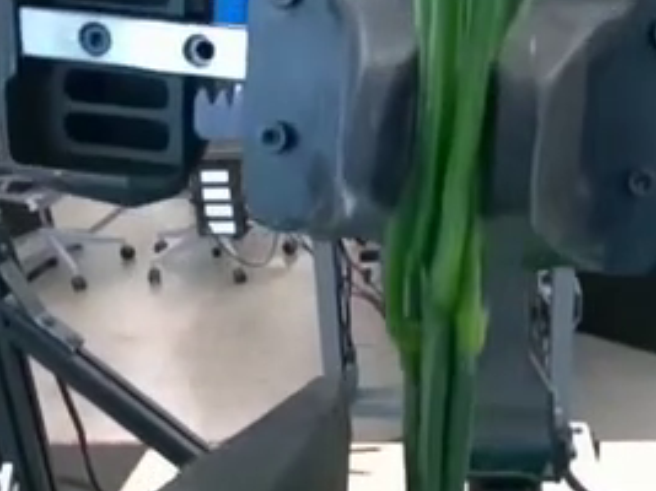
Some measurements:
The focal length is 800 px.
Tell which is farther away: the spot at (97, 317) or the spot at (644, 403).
The spot at (97, 317)
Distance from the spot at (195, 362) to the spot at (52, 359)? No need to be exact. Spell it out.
Two hundred twenty centimetres
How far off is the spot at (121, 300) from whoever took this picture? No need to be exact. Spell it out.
Three hundred thirty-four centimetres
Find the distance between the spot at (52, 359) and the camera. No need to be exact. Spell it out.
Fifty-seven centimetres
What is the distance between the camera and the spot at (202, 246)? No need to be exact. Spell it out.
Three hundred eighty-one centimetres
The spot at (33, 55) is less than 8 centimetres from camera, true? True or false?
False
